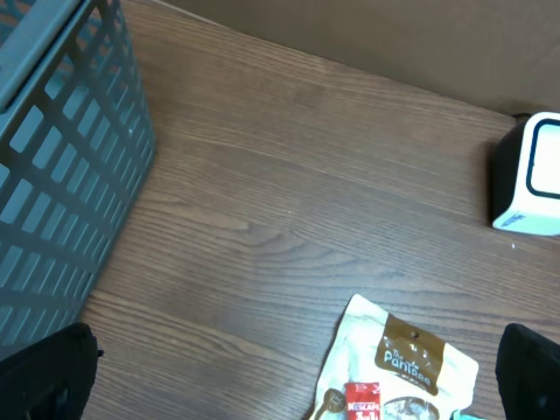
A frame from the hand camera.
What's the difference between how far point (481, 177) is and how far point (539, 184) is from the camera (centimeters)? Tell me briefly.
Approximately 7.3 cm.
Depth reading at point (28, 48) (centimeters)? Tell me briefly.
Depth: 17.4 cm.
Measure the straight-line distance from point (28, 48) to point (425, 335). In centimeters, please. Tell me briefly.
Around 41.0 cm.
Estimate the distance that separates point (539, 184) and point (481, 177). In centimeters, please. Tell me briefly.
Roughly 7.9 cm.
Depth estimate for point (365, 139), please. In centimeters, please. Tell me briefly.
48.0 cm from the camera.
